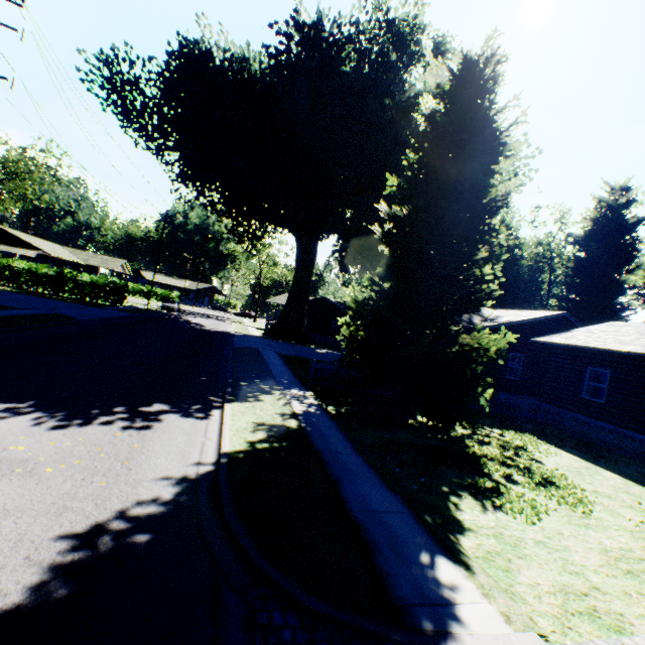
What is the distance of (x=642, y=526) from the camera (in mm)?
7281

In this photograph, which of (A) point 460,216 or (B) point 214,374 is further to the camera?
(B) point 214,374

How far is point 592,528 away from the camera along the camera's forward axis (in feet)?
21.9

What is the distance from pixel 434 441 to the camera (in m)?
10.4

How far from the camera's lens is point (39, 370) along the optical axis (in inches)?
366

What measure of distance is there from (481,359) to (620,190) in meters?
40.4

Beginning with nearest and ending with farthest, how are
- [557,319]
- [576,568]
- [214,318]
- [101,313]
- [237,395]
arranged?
1. [576,568]
2. [237,395]
3. [557,319]
4. [101,313]
5. [214,318]

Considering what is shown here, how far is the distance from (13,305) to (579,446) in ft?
106

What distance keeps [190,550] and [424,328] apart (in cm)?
931

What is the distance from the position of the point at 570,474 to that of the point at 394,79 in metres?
29.8

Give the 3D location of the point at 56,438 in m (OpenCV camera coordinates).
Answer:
(-4.77, 2.09, 5.80)

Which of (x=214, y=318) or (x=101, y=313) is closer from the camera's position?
(x=101, y=313)

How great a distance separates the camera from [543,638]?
3705 mm

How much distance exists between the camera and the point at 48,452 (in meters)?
5.34

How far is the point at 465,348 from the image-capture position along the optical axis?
10469 millimetres

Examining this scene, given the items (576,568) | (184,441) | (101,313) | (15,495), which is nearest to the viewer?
(15,495)

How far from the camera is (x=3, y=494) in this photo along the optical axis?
165 inches

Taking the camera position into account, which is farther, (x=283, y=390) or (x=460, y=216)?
(x=283, y=390)

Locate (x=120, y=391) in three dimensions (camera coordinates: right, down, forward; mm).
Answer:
(-5595, 1912, 8930)

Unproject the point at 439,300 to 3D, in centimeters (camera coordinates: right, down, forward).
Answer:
(371, -68, 1018)

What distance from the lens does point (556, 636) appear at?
3.78m

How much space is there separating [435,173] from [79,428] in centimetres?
1135

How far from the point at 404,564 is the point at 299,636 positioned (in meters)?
1.77
